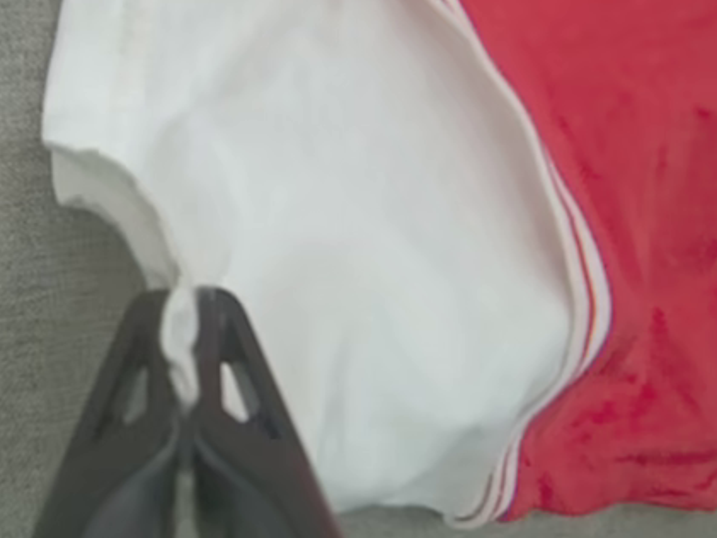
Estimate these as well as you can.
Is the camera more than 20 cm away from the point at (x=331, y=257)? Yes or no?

No

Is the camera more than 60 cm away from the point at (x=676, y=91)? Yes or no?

No

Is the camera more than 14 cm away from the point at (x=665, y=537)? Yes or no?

Yes

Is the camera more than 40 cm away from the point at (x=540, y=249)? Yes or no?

No

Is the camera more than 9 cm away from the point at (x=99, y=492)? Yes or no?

No

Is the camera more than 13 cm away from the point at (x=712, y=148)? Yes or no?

Yes

